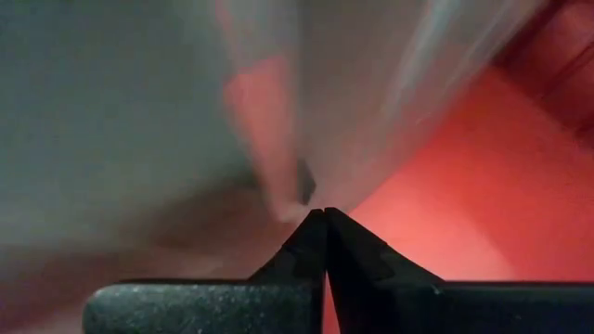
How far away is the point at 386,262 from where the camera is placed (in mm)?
65

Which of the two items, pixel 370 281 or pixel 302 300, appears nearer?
pixel 302 300

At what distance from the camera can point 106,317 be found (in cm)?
3.5

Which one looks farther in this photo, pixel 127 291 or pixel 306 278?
pixel 306 278

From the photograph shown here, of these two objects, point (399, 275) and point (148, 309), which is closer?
point (148, 309)

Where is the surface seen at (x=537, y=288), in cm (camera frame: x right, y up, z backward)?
(2.8, -1.4, -3.4)

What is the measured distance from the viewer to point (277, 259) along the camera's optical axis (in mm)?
66

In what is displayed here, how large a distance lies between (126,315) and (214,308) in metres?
0.01

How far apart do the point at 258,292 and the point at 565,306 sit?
0.118 ft

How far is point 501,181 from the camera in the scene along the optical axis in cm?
14.5

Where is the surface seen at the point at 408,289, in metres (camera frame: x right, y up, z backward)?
(0.016, -0.018, -0.044)

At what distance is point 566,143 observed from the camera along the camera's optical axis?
0.15 m

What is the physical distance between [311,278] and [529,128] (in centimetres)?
15.6

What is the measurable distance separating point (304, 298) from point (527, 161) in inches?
6.31

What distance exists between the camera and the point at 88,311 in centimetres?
3.4

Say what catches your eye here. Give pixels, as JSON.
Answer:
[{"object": "clear divider", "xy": [372, 102]}]

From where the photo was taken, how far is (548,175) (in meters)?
0.14

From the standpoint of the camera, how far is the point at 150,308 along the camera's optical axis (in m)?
0.03
